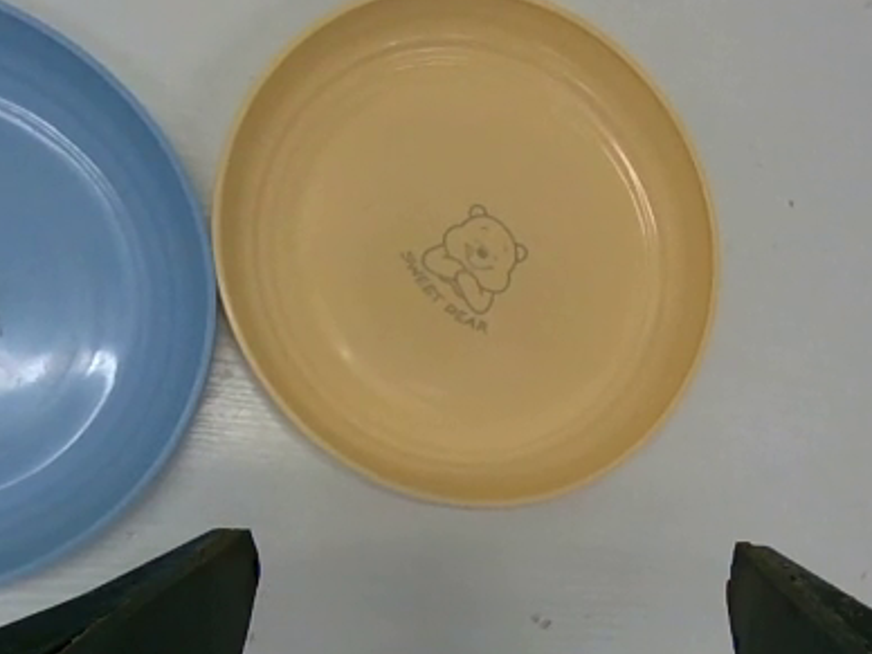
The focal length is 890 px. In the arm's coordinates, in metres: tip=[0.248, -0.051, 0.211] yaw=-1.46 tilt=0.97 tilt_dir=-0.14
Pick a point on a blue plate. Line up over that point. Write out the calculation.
Blue plate: at (10, 293)
Going straight down, the gripper lands at: (331, 521)
Error right in the picture ≈ -0.111 m
Error up in the picture ≈ 0.078 m
Picture right, in the arm's axes = (cos(yaw), sin(yaw)) = (cos(-1.46), sin(-1.46)) = (0.111, -0.994)
Picture up, in the arm's axes = (-sin(yaw), cos(yaw)) = (0.994, 0.111)
Move = error right * picture right + error up * picture up = -0.111 * (0.111, -0.994) + 0.078 * (0.994, 0.111) = (0.065, 0.119) m
Target = tip + move = (0.248, -0.051) + (0.065, 0.119) = (0.313, 0.068) m
Length of the move = sqrt(0.065^2 + 0.119^2) = 0.136 m
Already lined up (within 0.02 m)? 0.136 >= 0.02, so no
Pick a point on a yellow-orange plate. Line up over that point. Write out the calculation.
Yellow-orange plate: at (464, 230)
Going straight down, the gripper lands at: (331, 521)
Error right in the picture ≈ 0.049 m
Error up in the picture ≈ 0.115 m
Picture right, in the arm's axes = (cos(yaw), sin(yaw)) = (cos(-1.46), sin(-1.46)) = (0.111, -0.994)
Picture up, in the arm's axes = (-sin(yaw), cos(yaw)) = (0.994, 0.111)
Move = error right * picture right + error up * picture up = 0.049 * (0.111, -0.994) + 0.115 * (0.994, 0.111) = (0.120, -0.036) m
Target = tip + move = (0.248, -0.051) + (0.120, -0.036) = (0.368, -0.087) m
Length of the move = sqrt(0.120^2 + (-0.036)^2) = 0.125 m
Already lined up (within 0.02 m)? 0.125 >= 0.02, so no
